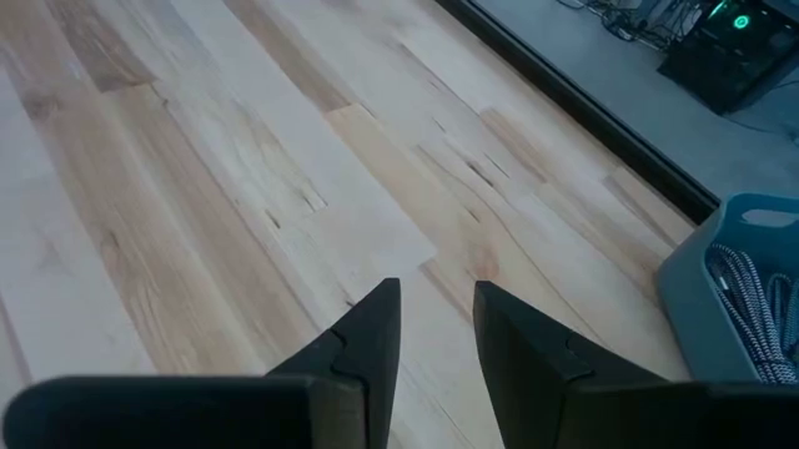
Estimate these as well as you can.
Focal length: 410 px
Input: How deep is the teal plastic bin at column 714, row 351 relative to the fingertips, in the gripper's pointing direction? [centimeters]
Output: approx. 11 cm
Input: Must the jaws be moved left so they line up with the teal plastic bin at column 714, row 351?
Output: no
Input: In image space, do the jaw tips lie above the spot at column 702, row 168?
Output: no
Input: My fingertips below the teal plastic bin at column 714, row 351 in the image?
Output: no
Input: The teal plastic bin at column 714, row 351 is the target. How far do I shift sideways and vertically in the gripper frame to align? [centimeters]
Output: right by 18 cm and down by 10 cm
